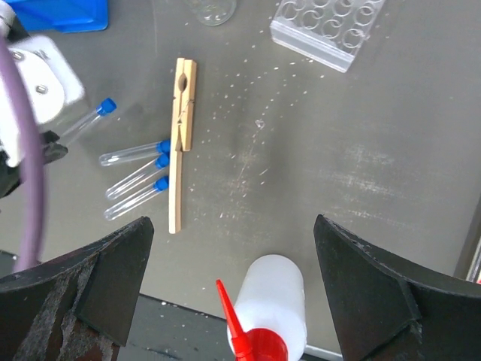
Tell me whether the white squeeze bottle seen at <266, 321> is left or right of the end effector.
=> Right
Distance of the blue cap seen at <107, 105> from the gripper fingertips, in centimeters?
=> Approx. 21.5 centimeters
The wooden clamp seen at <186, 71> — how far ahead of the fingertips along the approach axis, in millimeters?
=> Approx. 187 millimeters
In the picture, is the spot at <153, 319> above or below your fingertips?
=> Below
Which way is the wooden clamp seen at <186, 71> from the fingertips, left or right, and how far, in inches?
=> 1.9 inches to the left
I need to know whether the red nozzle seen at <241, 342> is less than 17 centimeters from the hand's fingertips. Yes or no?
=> Yes
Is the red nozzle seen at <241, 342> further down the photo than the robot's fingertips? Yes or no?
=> Yes
